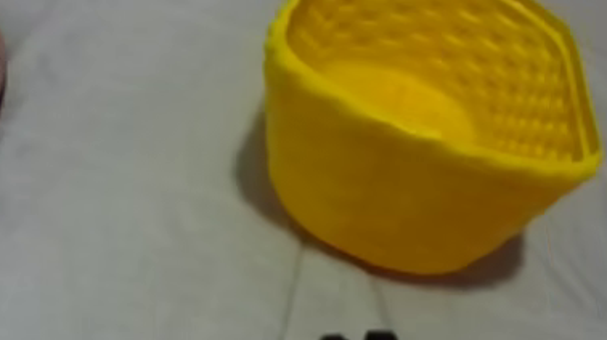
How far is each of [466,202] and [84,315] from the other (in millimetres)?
188

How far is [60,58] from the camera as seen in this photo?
0.400 m

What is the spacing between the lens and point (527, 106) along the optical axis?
0.406 meters

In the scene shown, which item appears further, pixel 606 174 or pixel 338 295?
pixel 606 174

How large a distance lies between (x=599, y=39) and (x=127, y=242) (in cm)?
54.2

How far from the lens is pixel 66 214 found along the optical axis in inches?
12.41

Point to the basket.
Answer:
(419, 117)

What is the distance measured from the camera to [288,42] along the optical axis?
0.308 meters

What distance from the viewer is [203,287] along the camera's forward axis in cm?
30.6

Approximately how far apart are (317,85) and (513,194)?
10.3 centimetres

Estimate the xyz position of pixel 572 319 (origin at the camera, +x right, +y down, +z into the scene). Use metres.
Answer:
(0.163, 0.091, 0.348)

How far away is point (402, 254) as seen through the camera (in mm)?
324

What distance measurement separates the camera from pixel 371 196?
297mm

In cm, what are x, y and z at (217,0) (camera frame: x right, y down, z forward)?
(-7.1, -13.7, 49.2)

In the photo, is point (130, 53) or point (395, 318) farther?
point (130, 53)

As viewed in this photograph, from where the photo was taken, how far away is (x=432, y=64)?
0.464 m

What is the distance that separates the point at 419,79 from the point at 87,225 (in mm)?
274

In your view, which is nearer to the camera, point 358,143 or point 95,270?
point 358,143
